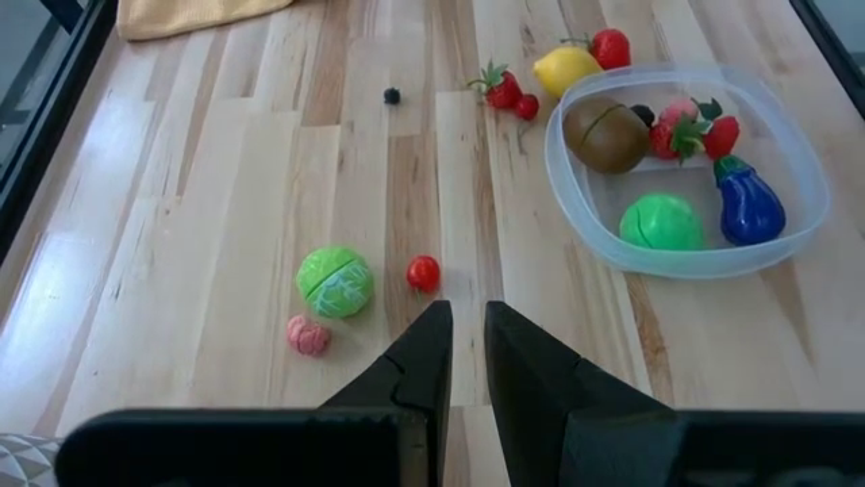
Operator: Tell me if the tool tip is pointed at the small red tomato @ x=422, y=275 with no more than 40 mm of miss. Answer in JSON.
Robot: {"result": false}
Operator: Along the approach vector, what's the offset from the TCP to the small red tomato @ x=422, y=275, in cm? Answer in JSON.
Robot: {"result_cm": 18.9}
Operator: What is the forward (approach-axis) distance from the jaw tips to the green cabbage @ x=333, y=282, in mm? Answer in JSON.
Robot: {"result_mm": 169}
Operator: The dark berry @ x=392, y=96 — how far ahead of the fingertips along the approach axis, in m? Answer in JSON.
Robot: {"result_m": 0.324}
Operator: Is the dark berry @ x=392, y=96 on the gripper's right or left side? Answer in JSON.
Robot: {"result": "left"}
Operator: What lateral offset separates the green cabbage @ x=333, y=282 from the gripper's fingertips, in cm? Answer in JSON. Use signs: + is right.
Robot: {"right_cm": -7.9}
